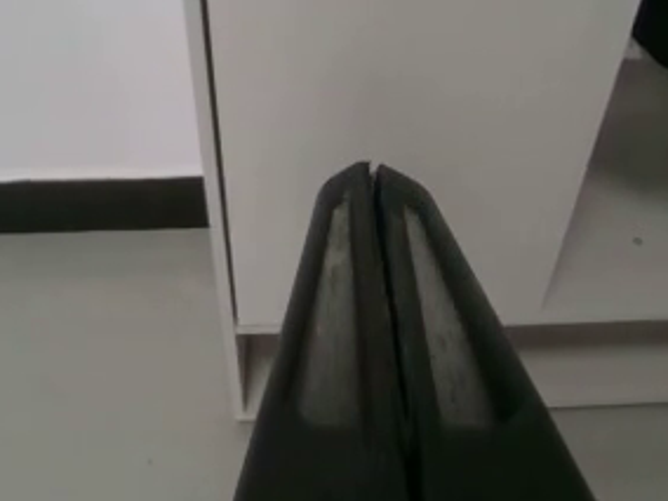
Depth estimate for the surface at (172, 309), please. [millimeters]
904 mm.
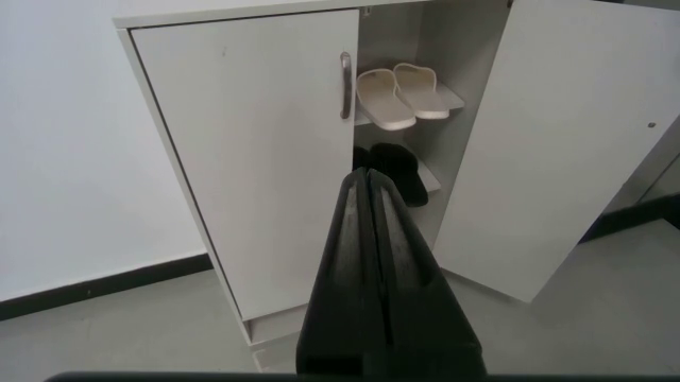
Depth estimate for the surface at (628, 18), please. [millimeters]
472 mm.
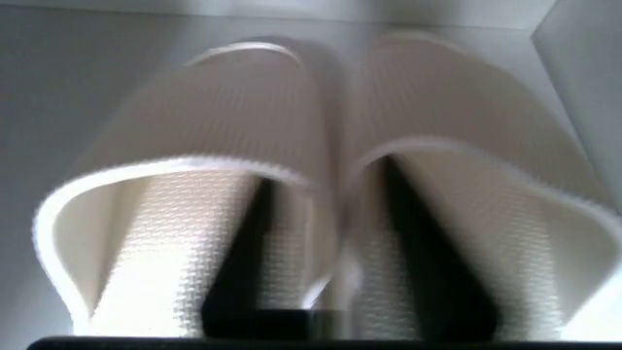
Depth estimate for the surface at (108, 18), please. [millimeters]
226 mm.
